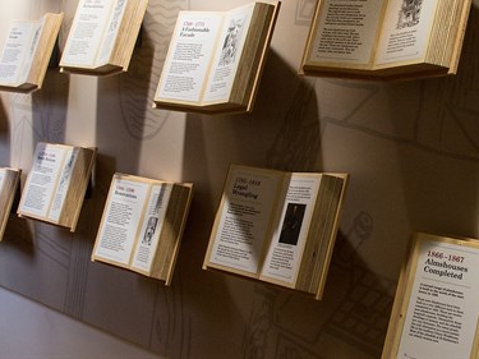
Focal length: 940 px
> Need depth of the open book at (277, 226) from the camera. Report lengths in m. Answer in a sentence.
From the viewpoint of this photo, the open book at (277, 226) is 2.44 m away.
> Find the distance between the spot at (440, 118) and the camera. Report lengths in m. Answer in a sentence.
The picture puts the spot at (440, 118) at a depth of 2.22 m.
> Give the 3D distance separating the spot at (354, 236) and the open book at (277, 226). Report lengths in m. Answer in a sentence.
The open book at (277, 226) lies at a distance from the spot at (354, 236) of about 0.20 m.
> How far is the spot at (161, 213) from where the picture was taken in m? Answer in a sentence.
Looking through the camera, the spot at (161, 213) is about 2.79 m away.
